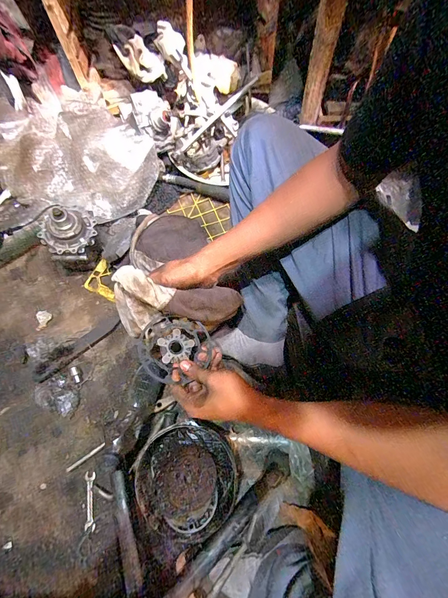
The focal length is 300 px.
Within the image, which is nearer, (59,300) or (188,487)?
(188,487)

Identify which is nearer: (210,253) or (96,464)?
(210,253)

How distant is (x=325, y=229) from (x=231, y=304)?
0.19 meters

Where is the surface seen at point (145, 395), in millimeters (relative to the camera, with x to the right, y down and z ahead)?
(-162, 198, 617)

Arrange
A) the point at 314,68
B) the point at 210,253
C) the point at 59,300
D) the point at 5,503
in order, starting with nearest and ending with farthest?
the point at 210,253 → the point at 5,503 → the point at 314,68 → the point at 59,300

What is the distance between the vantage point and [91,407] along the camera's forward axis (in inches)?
26.97

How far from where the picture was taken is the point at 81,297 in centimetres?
79.4

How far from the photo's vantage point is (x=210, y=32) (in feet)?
2.99

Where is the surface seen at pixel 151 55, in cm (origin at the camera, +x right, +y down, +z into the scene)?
(-20.3, -68.5, 84.6)

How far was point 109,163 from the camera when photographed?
0.79 meters

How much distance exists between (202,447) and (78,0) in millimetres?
1140

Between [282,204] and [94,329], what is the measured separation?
55.9 centimetres

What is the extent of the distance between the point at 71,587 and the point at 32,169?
98.1 cm

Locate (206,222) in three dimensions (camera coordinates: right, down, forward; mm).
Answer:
(-52, -224, 882)

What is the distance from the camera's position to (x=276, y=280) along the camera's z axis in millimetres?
598

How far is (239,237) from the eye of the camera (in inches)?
18.08

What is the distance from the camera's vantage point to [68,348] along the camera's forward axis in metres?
0.73

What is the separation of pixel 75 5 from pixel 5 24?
0.590 feet

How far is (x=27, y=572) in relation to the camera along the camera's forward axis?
1.861 feet

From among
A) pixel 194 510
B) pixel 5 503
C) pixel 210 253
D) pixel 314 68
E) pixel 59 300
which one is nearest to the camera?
pixel 210 253

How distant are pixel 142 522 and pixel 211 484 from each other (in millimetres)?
135

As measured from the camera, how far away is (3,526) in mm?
599
